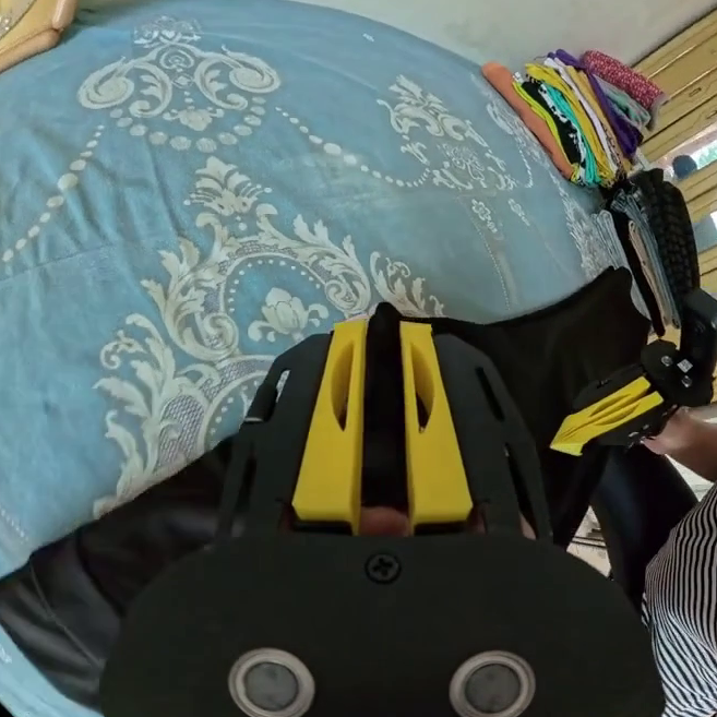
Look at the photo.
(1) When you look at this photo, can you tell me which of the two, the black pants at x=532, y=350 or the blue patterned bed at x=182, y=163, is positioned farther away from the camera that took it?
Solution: the black pants
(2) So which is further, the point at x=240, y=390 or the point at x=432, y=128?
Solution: the point at x=432, y=128
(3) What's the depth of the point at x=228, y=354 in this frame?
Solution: 211 mm
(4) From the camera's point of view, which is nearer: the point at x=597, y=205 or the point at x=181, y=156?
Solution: the point at x=181, y=156
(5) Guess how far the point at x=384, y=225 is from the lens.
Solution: 304 mm
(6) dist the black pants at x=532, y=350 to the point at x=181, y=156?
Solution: 423 mm
